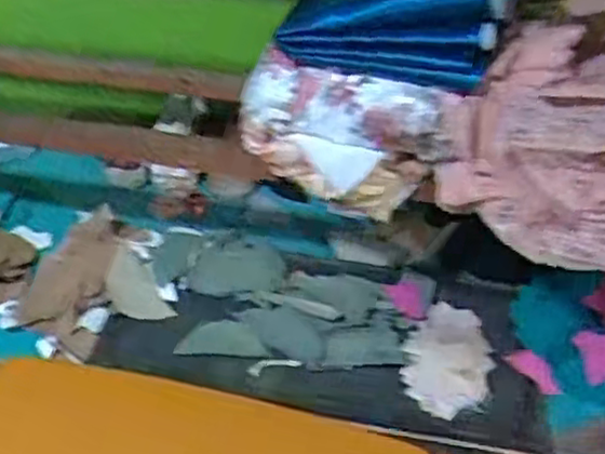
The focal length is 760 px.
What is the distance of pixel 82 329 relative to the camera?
93.4cm

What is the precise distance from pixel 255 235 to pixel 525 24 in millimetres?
520

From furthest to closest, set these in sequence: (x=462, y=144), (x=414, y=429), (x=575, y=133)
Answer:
(x=414, y=429) → (x=462, y=144) → (x=575, y=133)

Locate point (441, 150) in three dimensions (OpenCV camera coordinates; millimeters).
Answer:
(130, -71, 715)

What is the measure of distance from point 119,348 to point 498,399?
0.451 metres

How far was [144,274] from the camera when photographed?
0.980m

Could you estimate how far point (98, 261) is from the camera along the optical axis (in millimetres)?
970

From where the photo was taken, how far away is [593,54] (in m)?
0.664

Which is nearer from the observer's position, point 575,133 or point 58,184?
point 575,133

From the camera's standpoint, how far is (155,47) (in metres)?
1.251

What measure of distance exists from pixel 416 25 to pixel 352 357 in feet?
1.327

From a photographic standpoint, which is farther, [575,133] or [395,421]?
[395,421]

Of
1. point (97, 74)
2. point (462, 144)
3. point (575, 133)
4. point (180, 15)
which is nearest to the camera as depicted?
point (575, 133)

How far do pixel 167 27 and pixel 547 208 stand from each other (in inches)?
28.71

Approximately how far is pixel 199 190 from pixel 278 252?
0.160 metres

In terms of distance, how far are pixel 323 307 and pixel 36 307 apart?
1.170 ft

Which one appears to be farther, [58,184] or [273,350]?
[58,184]

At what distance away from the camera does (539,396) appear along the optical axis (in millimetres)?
880

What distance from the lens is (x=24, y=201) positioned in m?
1.146

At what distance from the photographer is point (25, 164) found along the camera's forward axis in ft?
3.695

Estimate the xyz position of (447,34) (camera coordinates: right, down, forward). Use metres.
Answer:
(0.125, -0.166, 0.655)

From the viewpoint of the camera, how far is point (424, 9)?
2.089ft

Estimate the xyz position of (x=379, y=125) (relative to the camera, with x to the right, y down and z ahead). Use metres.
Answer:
(0.073, -0.095, 0.717)
